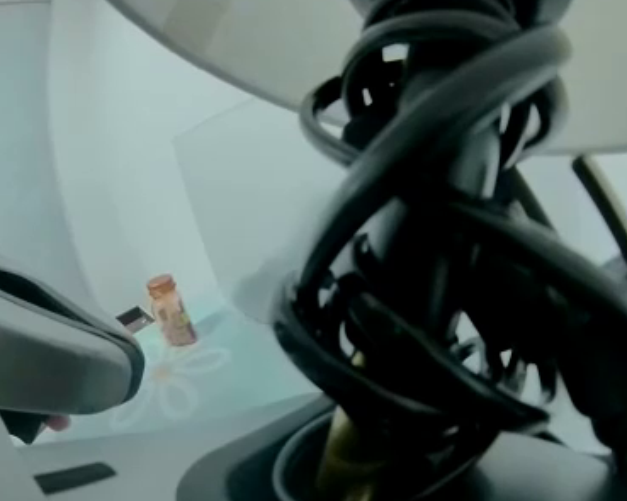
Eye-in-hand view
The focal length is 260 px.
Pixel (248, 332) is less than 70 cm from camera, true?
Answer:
yes
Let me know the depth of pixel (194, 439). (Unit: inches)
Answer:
7.0 in
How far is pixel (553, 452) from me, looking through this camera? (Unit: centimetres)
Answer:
10.6 cm
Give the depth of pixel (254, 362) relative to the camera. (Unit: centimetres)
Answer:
25.4 cm
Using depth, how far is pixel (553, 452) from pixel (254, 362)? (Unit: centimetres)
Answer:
27.9 cm
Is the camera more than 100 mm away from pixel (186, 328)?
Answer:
yes
